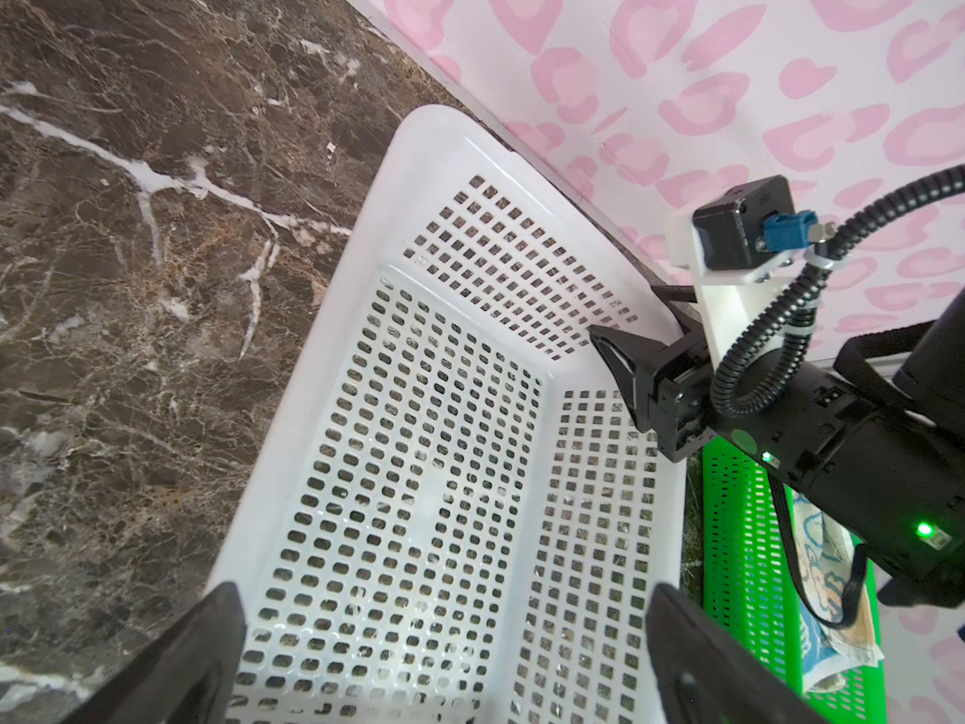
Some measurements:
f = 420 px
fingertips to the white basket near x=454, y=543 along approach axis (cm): 15.3
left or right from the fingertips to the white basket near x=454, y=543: right
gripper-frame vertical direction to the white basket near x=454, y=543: down
